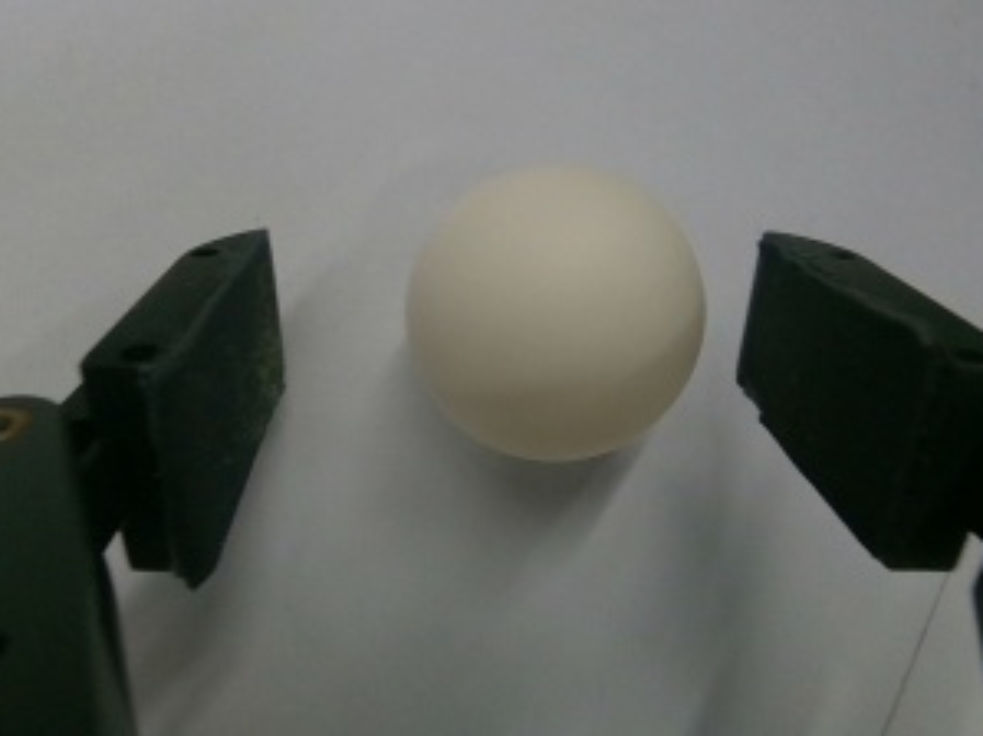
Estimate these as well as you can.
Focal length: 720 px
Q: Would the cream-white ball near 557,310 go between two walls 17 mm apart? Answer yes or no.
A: no
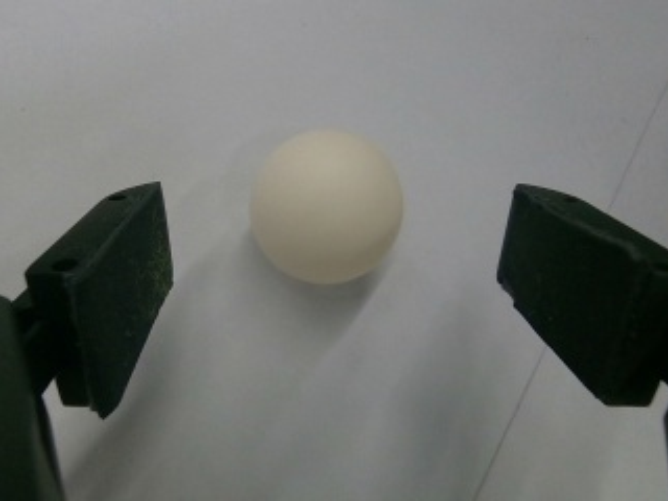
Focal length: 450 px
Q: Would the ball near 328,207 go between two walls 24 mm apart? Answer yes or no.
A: no
